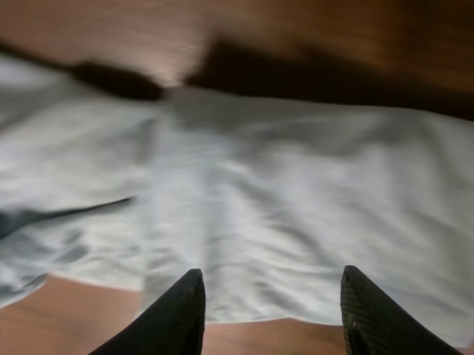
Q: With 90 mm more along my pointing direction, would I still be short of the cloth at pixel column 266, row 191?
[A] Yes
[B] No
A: B
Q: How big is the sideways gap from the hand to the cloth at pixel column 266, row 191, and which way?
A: Left 2 mm
